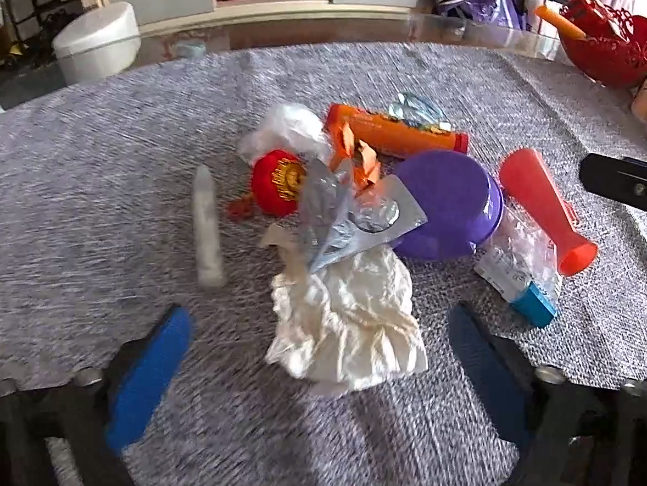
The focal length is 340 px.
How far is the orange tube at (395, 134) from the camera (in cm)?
23.0
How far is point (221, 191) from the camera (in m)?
0.21
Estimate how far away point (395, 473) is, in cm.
11.5
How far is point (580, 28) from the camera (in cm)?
36.0
